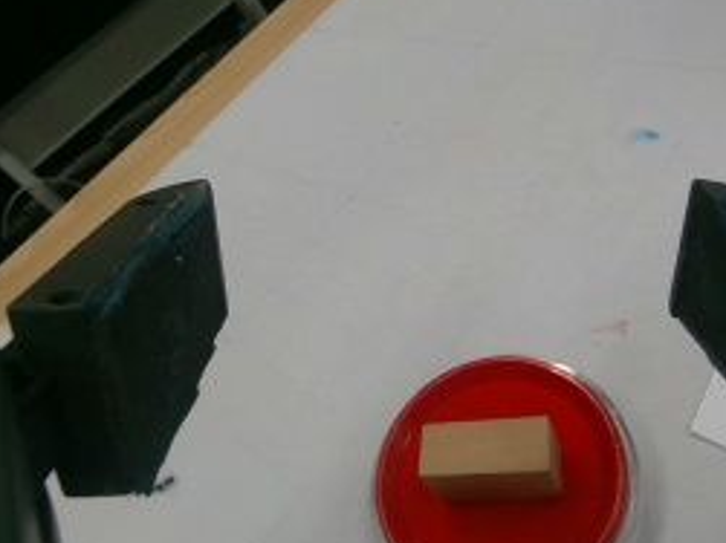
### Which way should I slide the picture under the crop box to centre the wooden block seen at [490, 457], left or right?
left

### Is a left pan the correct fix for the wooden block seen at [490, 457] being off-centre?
no

